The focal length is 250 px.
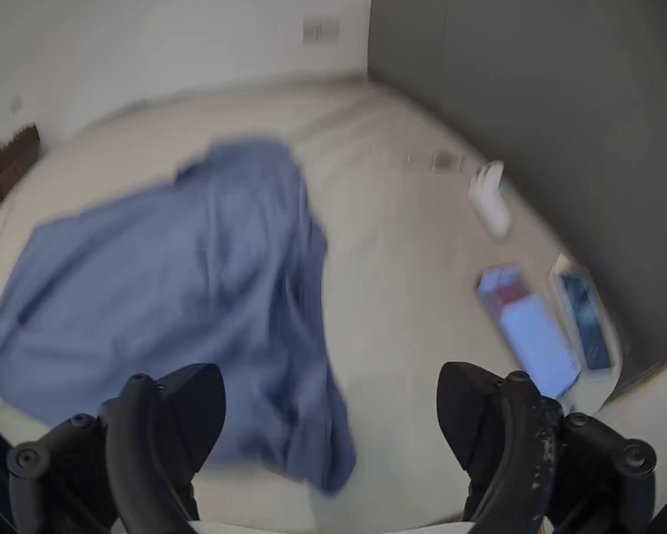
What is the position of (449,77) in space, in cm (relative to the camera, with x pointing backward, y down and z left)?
(-45.9, -46.3, -28.7)

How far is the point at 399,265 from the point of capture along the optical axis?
11.33 inches

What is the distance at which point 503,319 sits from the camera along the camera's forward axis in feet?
0.768

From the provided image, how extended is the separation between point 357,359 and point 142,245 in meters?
0.306

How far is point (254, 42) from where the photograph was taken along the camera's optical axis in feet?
2.814

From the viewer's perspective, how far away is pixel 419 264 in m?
0.290

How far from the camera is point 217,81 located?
97.4 cm

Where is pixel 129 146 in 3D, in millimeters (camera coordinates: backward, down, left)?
(-544, -357, 630)

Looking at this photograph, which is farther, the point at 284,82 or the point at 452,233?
the point at 284,82

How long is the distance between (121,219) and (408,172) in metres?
0.508

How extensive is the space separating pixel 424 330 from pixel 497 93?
1.552 ft

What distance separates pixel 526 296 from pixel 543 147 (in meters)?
0.262

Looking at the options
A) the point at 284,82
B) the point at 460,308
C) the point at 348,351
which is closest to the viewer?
the point at 348,351

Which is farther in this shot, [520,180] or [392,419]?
[520,180]

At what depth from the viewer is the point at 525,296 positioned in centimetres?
25.3

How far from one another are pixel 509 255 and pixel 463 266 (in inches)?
3.63

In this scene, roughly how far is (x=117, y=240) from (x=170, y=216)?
9.5 cm

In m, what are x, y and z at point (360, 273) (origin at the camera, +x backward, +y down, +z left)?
(-0.278, 0.008, -0.030)

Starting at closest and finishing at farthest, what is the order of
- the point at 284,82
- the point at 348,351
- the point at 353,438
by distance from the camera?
the point at 353,438 < the point at 348,351 < the point at 284,82

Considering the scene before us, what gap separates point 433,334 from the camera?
0.773ft

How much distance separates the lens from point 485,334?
9.17 inches

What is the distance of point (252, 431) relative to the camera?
0.532 ft

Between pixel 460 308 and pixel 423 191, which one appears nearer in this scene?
pixel 460 308
